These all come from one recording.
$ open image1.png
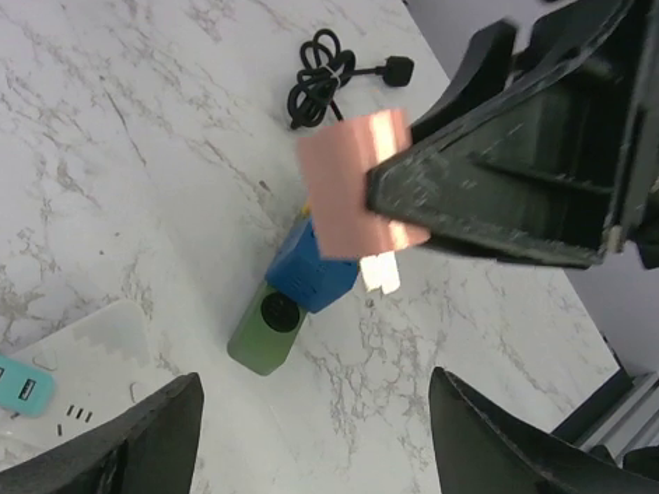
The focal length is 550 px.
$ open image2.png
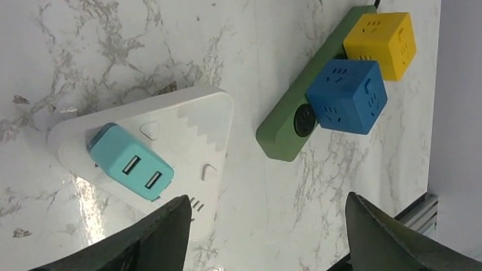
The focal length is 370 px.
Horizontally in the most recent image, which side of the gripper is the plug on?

left

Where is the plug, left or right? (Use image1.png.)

left

